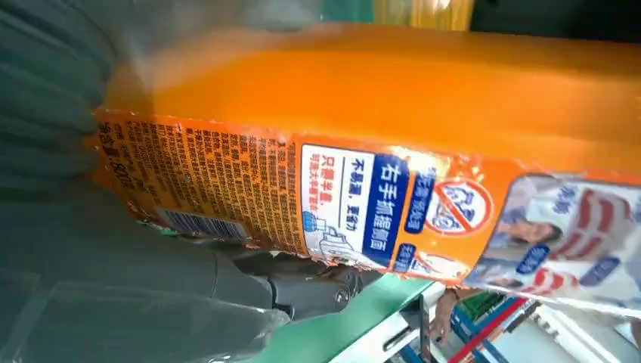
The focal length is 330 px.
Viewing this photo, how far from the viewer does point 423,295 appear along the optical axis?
2.940ft

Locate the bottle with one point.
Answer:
(379, 113)
